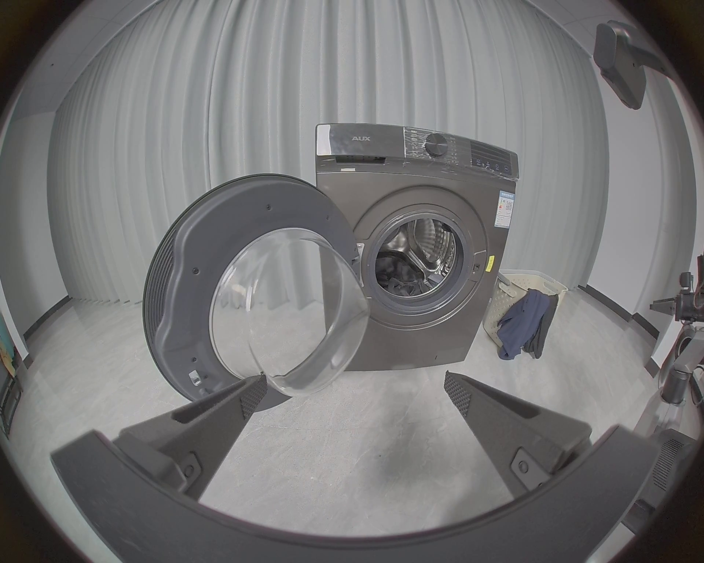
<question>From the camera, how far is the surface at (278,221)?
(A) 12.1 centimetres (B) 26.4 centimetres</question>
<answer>(B) 26.4 centimetres</answer>
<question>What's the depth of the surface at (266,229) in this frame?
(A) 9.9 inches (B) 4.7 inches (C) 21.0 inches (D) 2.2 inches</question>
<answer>(A) 9.9 inches</answer>
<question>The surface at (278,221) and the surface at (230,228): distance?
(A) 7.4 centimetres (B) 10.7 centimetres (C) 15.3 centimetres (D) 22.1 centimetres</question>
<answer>(A) 7.4 centimetres</answer>
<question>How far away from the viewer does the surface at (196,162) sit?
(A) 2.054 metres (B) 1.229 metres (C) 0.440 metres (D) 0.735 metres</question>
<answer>(D) 0.735 metres</answer>
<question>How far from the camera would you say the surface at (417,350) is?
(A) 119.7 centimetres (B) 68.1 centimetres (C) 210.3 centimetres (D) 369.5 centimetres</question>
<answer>(B) 68.1 centimetres</answer>
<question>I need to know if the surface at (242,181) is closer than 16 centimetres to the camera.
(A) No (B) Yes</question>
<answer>(A) No</answer>
